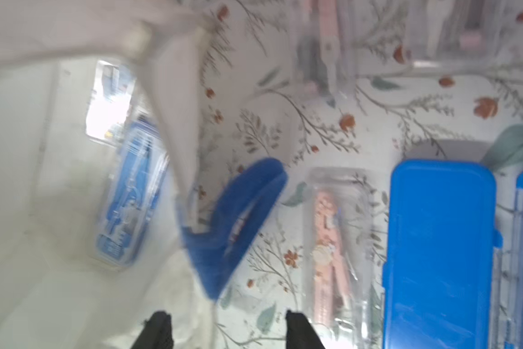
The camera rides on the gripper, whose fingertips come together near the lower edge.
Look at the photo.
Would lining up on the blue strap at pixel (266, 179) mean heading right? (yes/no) yes
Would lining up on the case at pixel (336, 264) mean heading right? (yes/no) yes
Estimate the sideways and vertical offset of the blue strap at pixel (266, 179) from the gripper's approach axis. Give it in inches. 1.2 in to the right, then 1.5 in down
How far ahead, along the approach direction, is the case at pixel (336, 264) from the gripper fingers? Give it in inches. 4.3 in
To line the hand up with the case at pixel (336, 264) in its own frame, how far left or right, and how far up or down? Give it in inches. 3.1 in to the right, then 3.2 in down
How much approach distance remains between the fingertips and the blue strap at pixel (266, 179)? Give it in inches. 6.1 in
